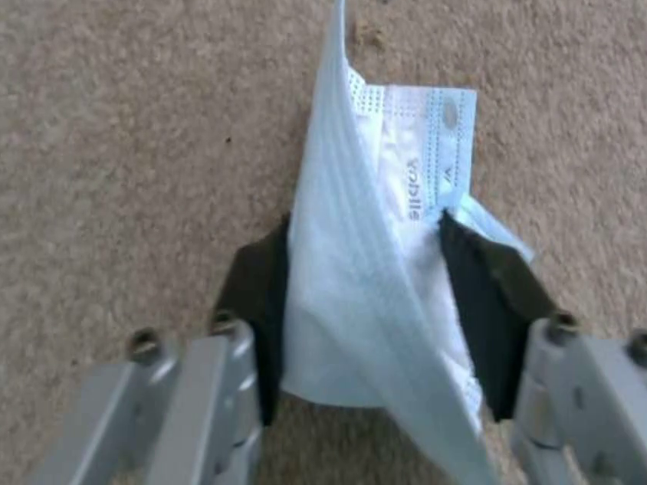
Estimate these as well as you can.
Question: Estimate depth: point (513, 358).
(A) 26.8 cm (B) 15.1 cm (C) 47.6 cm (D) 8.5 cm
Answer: D

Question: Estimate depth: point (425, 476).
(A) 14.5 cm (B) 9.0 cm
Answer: A

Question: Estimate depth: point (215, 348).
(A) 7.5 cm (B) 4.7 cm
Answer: A

